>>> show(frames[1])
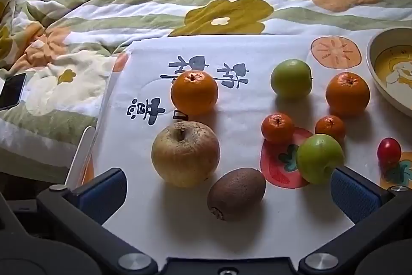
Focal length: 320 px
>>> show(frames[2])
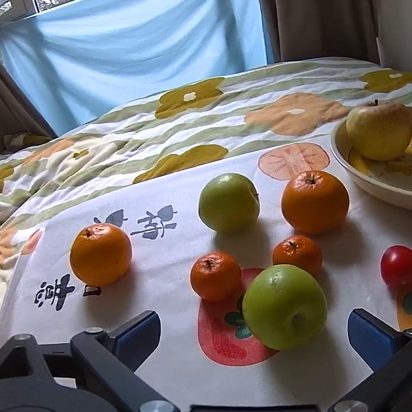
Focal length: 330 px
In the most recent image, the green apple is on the right.
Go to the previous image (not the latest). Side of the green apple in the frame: right.
